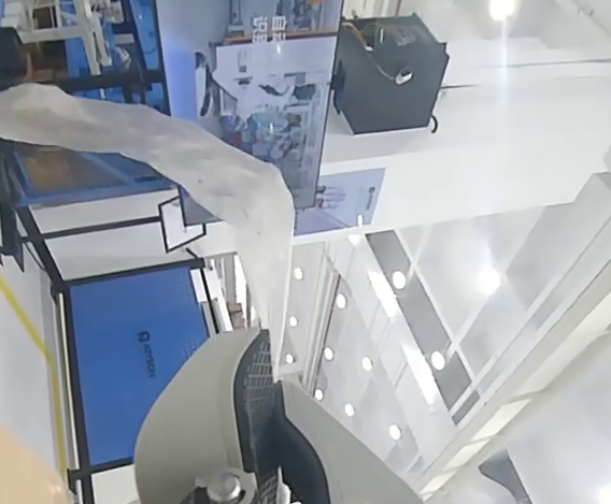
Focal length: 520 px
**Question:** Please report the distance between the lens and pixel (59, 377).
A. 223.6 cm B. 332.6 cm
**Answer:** B.

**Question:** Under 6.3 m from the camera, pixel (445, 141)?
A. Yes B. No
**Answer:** A.

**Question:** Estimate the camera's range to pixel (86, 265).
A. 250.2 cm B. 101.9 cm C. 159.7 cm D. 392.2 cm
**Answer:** D.

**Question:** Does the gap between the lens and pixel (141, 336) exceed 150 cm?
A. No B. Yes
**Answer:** B.

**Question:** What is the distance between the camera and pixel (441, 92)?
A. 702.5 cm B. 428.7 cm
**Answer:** B.

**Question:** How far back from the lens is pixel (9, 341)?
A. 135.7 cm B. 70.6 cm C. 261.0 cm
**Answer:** C.

